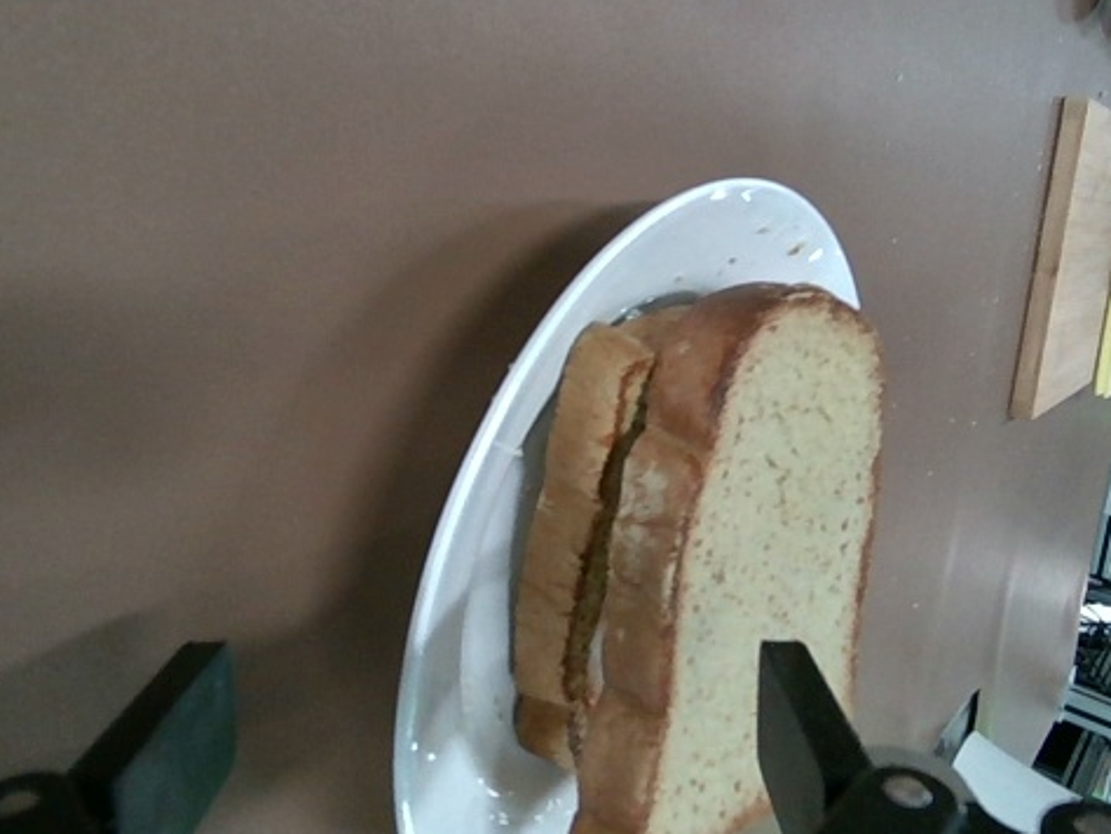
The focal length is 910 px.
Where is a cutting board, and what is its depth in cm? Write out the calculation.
Location: (1100, 151)
Edge pixels: (1058, 402), (1107, 108)
Apparent span = √((1107 - 1058)² + (402 - 108)²) = 298 px
Actual span ≈ 23.2 cm
Depth = focal length · actual span / apparent span = 910 · 23.2 / 298 = 70.8 cm
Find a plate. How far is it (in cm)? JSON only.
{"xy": [481, 807], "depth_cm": 22.8}
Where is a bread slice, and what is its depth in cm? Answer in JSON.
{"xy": [751, 472], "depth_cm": 20.6}
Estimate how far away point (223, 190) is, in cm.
16.1
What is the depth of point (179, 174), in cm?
15.4
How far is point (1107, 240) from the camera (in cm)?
78.1
